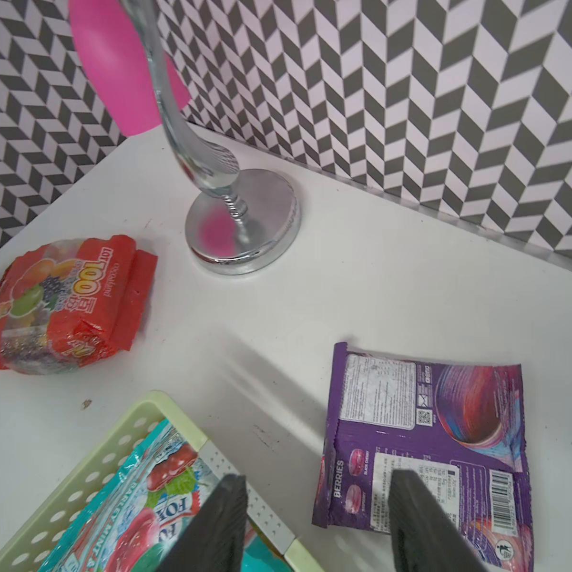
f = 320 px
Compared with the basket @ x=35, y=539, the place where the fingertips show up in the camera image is higher.
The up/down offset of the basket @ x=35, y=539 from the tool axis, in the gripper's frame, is 16.5 centimetres down.
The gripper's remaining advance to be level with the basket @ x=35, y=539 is 7.3 centimetres.
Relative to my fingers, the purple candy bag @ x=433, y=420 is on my right.
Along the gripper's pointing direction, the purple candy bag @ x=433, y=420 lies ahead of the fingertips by 13.9 centimetres.
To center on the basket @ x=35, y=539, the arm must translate left.
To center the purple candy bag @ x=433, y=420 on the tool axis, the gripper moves 11.3 centimetres right and 11.8 centimetres down.
